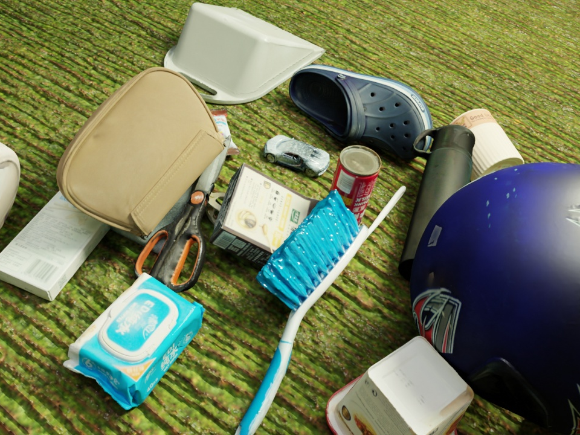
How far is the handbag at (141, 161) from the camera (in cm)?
69.0
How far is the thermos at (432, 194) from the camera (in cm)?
76.8
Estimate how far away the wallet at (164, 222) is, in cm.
73.5
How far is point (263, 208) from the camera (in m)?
0.698
